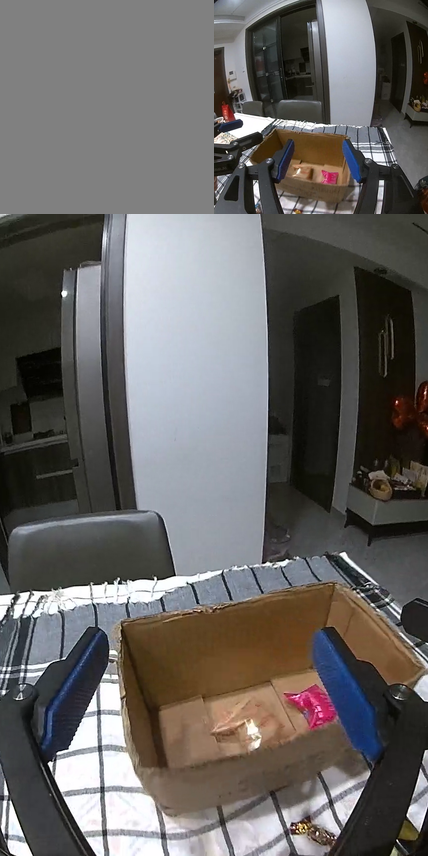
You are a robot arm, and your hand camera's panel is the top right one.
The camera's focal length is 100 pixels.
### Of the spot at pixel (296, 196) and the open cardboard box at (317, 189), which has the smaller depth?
the open cardboard box at (317, 189)

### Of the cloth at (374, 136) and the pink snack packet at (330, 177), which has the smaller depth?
the pink snack packet

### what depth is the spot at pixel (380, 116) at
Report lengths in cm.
150.5 cm

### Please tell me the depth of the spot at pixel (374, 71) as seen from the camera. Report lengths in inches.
41.2 in

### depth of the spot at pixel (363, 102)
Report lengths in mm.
1240 mm

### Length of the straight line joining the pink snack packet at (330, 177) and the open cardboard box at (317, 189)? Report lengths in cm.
11.2 cm

